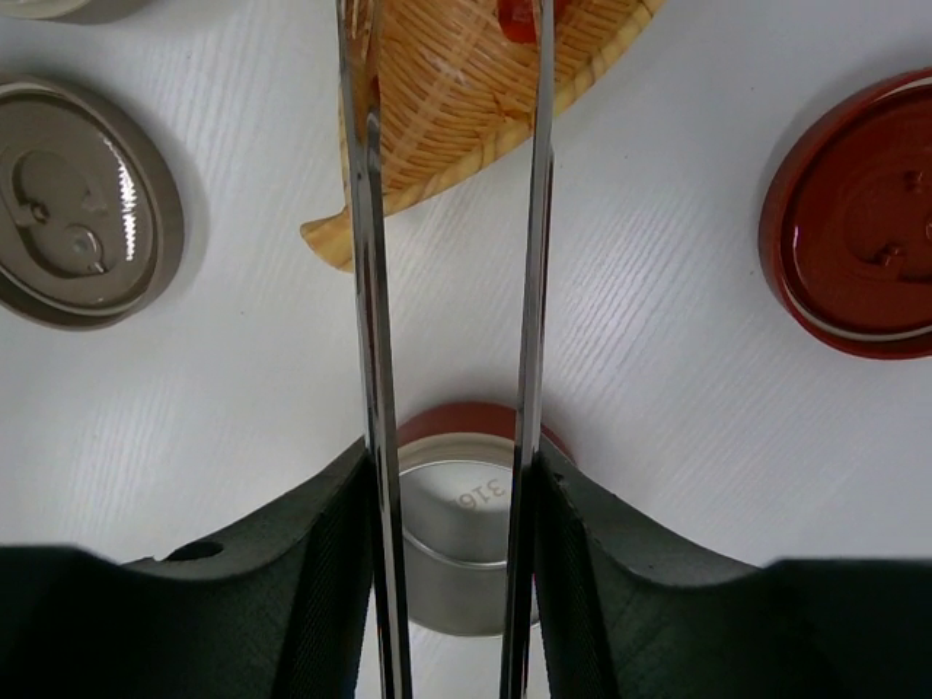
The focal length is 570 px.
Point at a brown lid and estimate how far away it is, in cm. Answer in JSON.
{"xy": [92, 229], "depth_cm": 27.3}
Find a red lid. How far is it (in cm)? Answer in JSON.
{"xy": [846, 222], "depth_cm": 23.7}
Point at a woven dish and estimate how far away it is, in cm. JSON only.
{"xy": [457, 83], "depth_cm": 22.5}
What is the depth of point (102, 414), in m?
0.323
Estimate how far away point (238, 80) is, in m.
0.243
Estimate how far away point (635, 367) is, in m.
0.278
